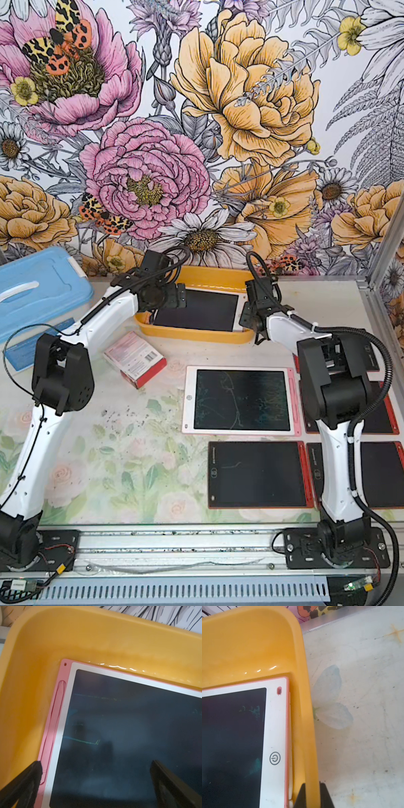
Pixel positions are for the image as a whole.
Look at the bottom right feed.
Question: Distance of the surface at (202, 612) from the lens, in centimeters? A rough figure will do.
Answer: Looks like 20 cm.

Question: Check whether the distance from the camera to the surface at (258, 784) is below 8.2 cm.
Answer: no

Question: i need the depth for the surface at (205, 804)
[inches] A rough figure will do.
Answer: Close to 6 in.

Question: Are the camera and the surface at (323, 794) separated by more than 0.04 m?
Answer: yes

